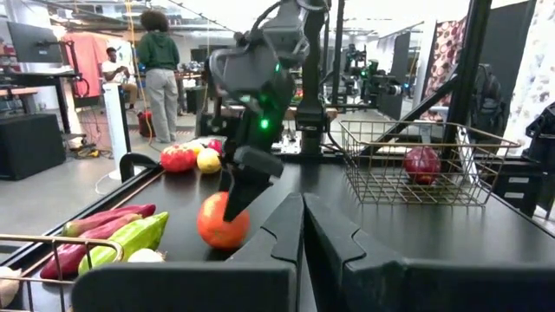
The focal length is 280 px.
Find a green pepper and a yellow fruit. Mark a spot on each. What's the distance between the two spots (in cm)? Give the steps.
Green pepper: pixel (137, 237), depth ~ 34.6 cm
Yellow fruit: pixel (209, 164), depth ~ 65.0 cm
Offset across the image ~ 8.5 cm
Depth offset = 65.0 - 34.6 = 30.4 cm
Total distance = sqrt(offset across the image**2 + depth offset**2) = sqrt(8.5**2 + 30.4**2) = 31.6 cm
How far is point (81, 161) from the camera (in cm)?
341.7
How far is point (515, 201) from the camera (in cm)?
73.6
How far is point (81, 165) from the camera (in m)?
3.284
